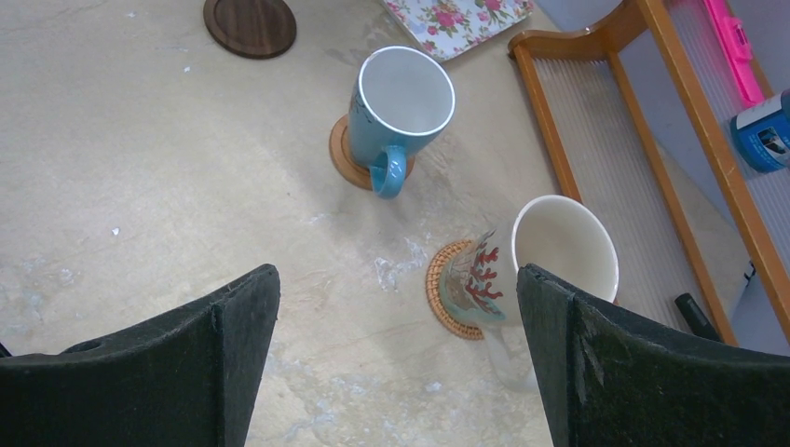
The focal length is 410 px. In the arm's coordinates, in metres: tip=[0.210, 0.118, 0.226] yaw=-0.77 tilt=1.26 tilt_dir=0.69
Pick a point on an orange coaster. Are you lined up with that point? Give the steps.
Orange coaster: pixel (352, 171)
Spot straight below the gripper: (319, 330)
Offset right in the image ≈ 0.022 m
Offset up in the image ≈ 0.152 m
Image right, in the arm's axes = (cos(yaw), sin(yaw)) = (cos(-0.77), sin(-0.77)) = (0.718, -0.696)
Image up, in the arm's axes = (-sin(yaw), cos(yaw)) = (0.696, 0.718)
Move = offset right · image right + offset up · image up = 0.022 · (0.718, -0.696) + 0.152 · (0.696, 0.718) = (0.122, 0.094) m
New position = tip + move = (0.210, 0.118) + (0.122, 0.094) = (0.332, 0.212) m
Length of the move = √(0.122² + 0.094²) = 0.154 m
Lined up (within 0.02 m)? 0.154 ≥ 0.02, so no
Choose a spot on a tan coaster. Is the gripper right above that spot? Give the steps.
Tan coaster: pixel (462, 330)
Spot straight below the gripper: (319, 330)
Offset right in the image ≈ 0.137 m
Offset up in the image ≈ 0.004 m
Image right, in the arm's axes = (cos(yaw), sin(yaw)) = (cos(-0.77), sin(-0.77)) = (0.718, -0.696)
Image up, in the arm's axes = (-sin(yaw), cos(yaw)) = (0.696, 0.718)
Move = offset right · image right + offset up · image up = 0.137 · (0.718, -0.696) + 0.004 · (0.696, 0.718) = (0.101, -0.092) m
New position = tip + move = (0.210, 0.118) + (0.101, -0.092) = (0.311, 0.026) m
Length of the move = √(0.101² + (-0.092)²) = 0.137 m
Lined up (within 0.02 m)? 0.137 ≥ 0.02, so no
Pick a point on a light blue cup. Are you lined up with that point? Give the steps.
Light blue cup: pixel (401, 111)
Spot straight below the gripper: (319, 330)
Offset right in the image ≈ 0.054 m
Offset up in the image ≈ 0.189 m
Image right, in the arm's axes = (cos(yaw), sin(yaw)) = (cos(-0.77), sin(-0.77)) = (0.718, -0.696)
Image up, in the arm's axes = (-sin(yaw), cos(yaw)) = (0.696, 0.718)
Move = offset right · image right + offset up · image up = 0.054 · (0.718, -0.696) + 0.189 · (0.696, 0.718) = (0.170, 0.098) m
New position = tip + move = (0.210, 0.118) + (0.170, 0.098) = (0.380, 0.216) m
Length of the move = √(0.170² + 0.098²) = 0.196 m
Lined up (within 0.02 m)? 0.196 ≥ 0.02, so no
